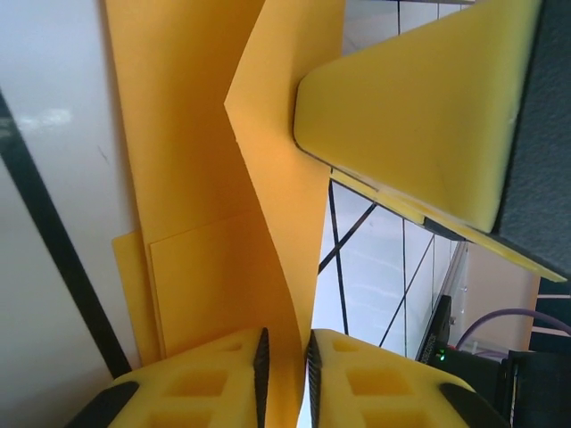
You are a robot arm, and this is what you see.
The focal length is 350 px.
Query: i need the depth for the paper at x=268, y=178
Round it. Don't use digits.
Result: Seven centimetres.
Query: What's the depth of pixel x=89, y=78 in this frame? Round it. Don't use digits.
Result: Six centimetres.
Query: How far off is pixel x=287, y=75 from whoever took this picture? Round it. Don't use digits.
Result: Seven centimetres.
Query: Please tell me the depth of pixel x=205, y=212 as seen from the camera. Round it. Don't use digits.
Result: Eight centimetres.
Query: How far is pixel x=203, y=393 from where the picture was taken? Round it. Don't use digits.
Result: Seven centimetres.
